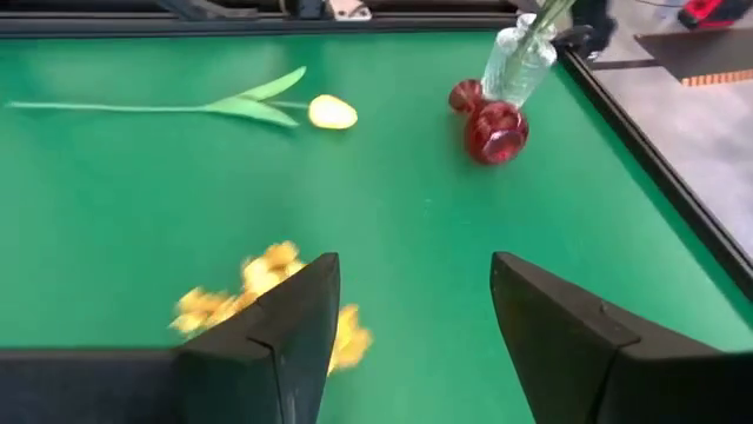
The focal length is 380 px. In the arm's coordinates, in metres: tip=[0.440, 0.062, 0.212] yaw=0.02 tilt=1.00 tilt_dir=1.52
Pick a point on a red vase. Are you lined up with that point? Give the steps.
Red vase: at (494, 131)
Spot straight below the gripper: (354, 405)
Offset right in the picture ≈ 0.136 m
Offset up in the picture ≈ 0.257 m
Picture right, in the arm's axes = (cos(yaw), sin(yaw)) = (cos(0.02), sin(0.02)) = (1.000, 0.020)
Picture up, in the arm's axes = (-sin(yaw), cos(yaw)) = (-0.020, 1.000)
Move = offset right * picture right + offset up * picture up = 0.136 * (1.000, 0.020) + 0.257 * (-0.020, 1.000) = (0.131, 0.260) m
Goal = tip + move = (0.440, 0.062) + (0.131, 0.260) = (0.571, 0.322) m
Length of the move = sqrt(0.131^2 + 0.260^2) = 0.291 m
Lined up (within 0.02 m)? 0.291 >= 0.02, so no
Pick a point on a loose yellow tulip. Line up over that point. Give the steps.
Loose yellow tulip: at (332, 112)
Spot straight below the gripper: (354, 405)
Offset right in the picture ≈ -0.036 m
Offset up in the picture ≈ 0.282 m
Picture right, in the arm's axes = (cos(yaw), sin(yaw)) = (cos(0.02), sin(0.02)) = (1.000, 0.020)
Picture up, in the arm's axes = (-sin(yaw), cos(yaw)) = (-0.020, 1.000)
Move = offset right * picture right + offset up * picture up = -0.036 * (1.000, 0.020) + 0.282 * (-0.020, 1.000) = (-0.042, 0.281) m
Goal = tip + move = (0.440, 0.062) + (-0.042, 0.281) = (0.398, 0.343) m
Length of the move = sqrt((-0.042)^2 + 0.281^2) = 0.284 m
Lined up to begin with (within 0.02 m)? 0.284 >= 0.02, so no
